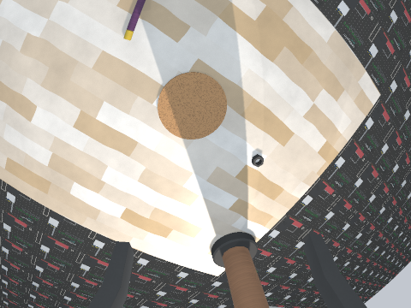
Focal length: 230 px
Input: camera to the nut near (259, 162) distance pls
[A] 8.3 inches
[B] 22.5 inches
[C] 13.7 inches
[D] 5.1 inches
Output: C
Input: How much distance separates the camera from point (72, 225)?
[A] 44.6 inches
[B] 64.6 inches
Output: A
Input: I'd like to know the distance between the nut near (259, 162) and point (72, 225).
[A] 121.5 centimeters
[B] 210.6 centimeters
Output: A
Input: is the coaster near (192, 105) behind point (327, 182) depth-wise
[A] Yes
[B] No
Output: B
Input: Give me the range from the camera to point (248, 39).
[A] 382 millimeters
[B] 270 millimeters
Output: B
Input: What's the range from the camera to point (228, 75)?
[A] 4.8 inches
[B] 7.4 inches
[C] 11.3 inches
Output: C
